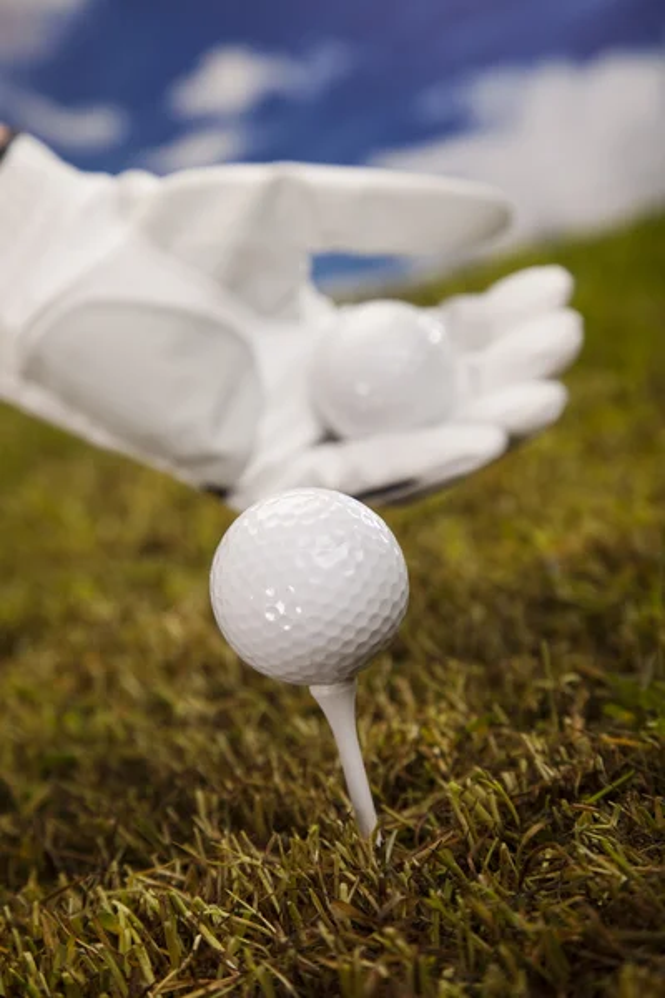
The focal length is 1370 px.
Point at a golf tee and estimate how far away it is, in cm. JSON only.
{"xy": [348, 747], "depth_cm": 30.0}
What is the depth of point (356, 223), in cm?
45.0
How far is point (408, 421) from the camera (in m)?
0.42
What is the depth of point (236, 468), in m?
0.43
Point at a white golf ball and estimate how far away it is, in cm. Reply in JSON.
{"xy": [308, 586], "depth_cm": 29.2}
